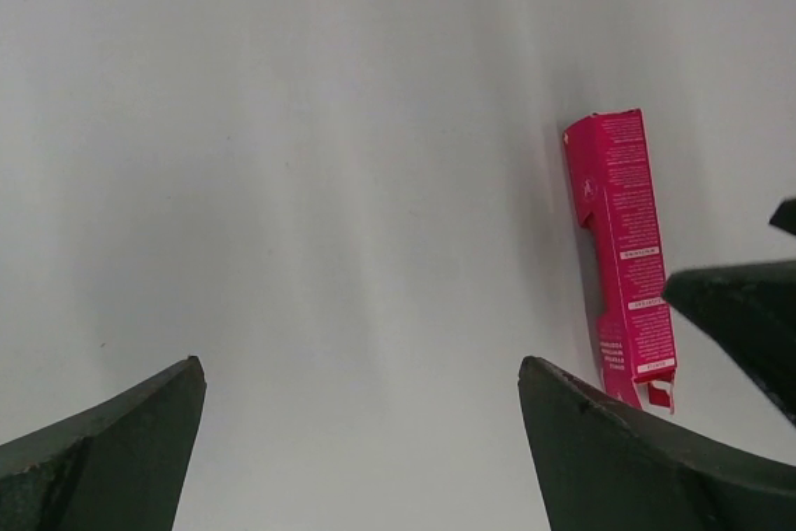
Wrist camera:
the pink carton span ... 168 mm
